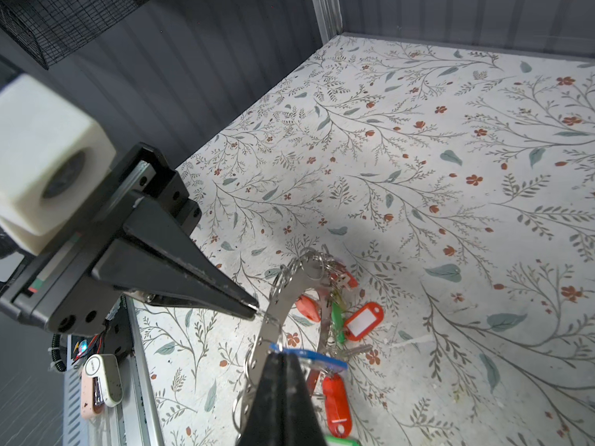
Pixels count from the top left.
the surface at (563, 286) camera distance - 25.3 cm.
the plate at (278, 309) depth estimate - 15.5 cm.
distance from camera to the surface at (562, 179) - 30.3 cm.
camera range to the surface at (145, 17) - 49.9 cm.
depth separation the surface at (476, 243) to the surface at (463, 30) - 20.9 cm.
